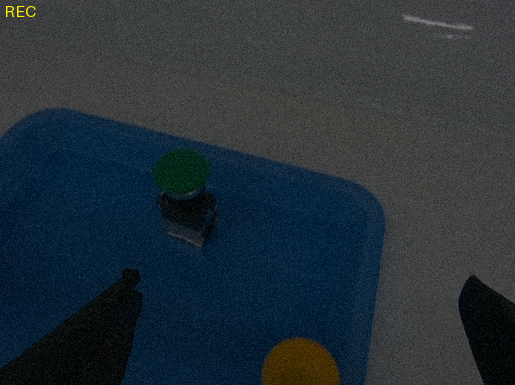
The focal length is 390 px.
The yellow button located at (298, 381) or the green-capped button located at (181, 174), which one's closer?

yellow button

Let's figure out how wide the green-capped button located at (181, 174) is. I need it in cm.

4.0

